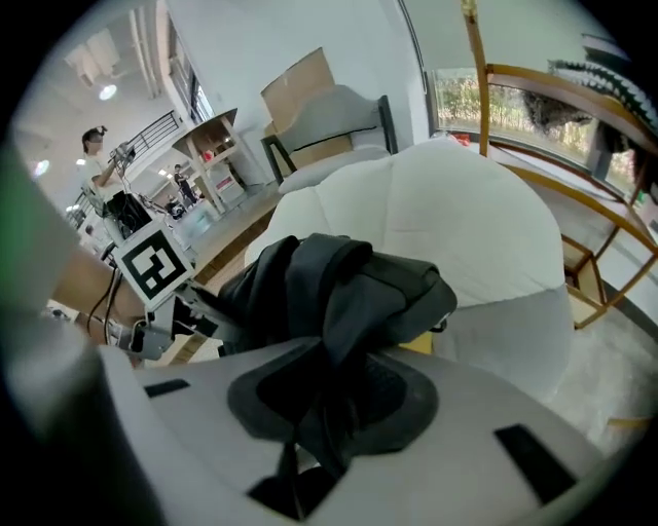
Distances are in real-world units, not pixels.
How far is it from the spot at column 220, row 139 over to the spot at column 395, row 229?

2.596 meters

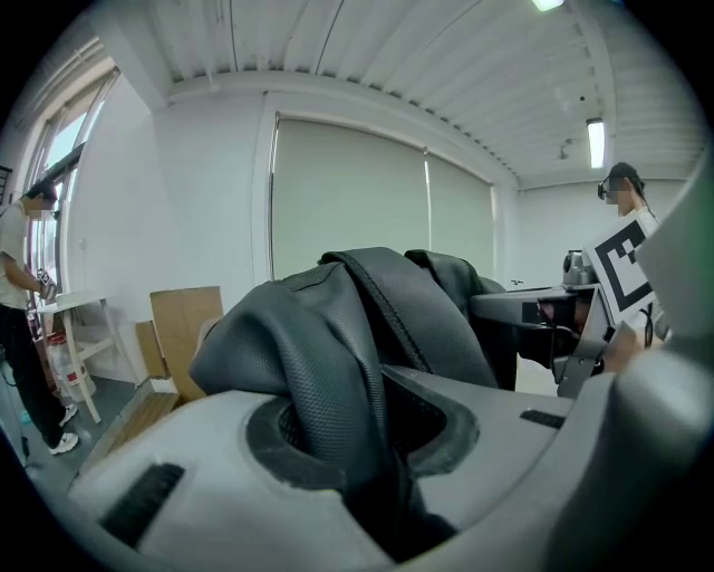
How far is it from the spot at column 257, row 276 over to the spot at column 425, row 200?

1.950 meters

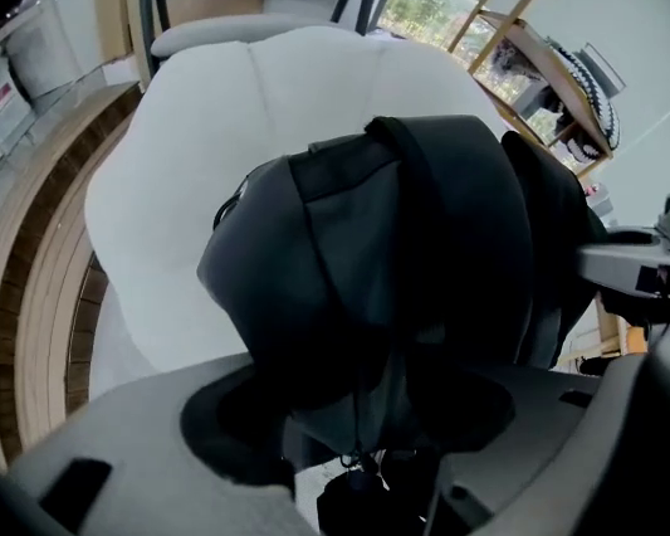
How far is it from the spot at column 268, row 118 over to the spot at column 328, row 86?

0.131 meters

